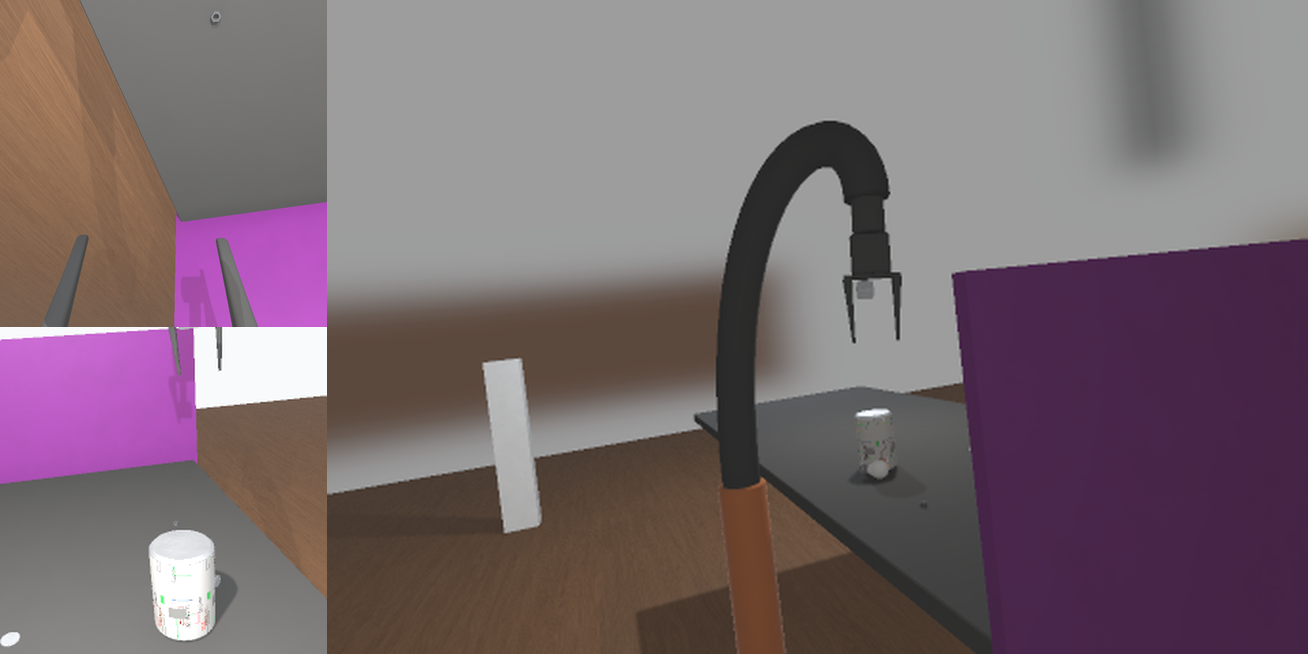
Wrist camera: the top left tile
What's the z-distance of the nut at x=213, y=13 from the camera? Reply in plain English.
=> The depth is 30cm.
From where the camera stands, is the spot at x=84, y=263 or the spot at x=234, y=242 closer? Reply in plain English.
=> I'd say the spot at x=234, y=242.
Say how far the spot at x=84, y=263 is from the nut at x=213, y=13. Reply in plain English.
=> Roughly 206cm.
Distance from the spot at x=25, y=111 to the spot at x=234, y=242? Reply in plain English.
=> approx 102cm
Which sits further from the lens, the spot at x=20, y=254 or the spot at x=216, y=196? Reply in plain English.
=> The spot at x=20, y=254 is the farther one.
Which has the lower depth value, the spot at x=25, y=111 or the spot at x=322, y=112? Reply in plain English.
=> Closer: the spot at x=322, y=112
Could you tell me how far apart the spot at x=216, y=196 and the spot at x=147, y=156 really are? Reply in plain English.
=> roughly 79cm
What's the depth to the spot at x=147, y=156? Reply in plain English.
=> 128cm, roughly.
